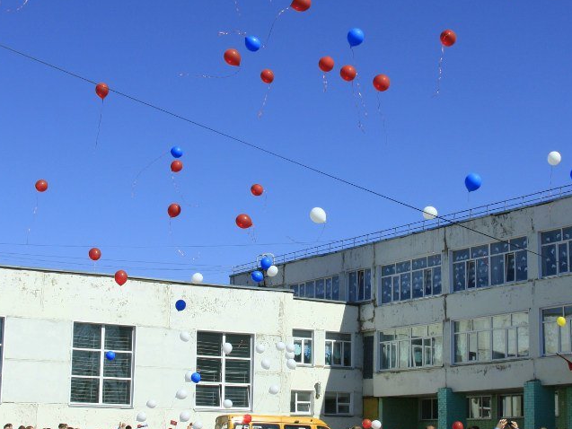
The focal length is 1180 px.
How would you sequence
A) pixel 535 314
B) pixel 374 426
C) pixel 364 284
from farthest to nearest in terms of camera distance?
pixel 364 284
pixel 535 314
pixel 374 426

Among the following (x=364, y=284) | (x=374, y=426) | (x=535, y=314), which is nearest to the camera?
(x=374, y=426)

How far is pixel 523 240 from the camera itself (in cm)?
4425

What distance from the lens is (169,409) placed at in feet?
132

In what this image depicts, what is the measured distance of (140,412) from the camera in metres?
39.6

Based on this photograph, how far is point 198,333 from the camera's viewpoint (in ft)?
136

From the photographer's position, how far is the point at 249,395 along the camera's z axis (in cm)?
4221

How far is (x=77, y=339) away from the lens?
128ft

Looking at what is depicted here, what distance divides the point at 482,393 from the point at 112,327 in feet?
51.9

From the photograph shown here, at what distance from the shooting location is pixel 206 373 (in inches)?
1635

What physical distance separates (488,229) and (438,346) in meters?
5.51

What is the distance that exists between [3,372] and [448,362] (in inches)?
722

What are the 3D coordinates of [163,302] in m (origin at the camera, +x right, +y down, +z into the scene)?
(-4.21, 3.03, 40.79)

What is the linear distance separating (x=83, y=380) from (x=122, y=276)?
5707 mm

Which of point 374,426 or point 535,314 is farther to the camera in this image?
point 535,314

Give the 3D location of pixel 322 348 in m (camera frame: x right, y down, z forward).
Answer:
(1.56, 5.68, 49.76)

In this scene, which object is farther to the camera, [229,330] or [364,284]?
[364,284]

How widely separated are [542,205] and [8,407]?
2038 centimetres

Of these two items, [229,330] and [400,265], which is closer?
[229,330]

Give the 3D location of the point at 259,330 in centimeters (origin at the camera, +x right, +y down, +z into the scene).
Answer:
(-97, 423, 4281)

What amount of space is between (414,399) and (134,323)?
16.1m

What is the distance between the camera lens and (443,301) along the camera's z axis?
47.7m

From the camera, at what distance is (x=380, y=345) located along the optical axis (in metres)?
51.0
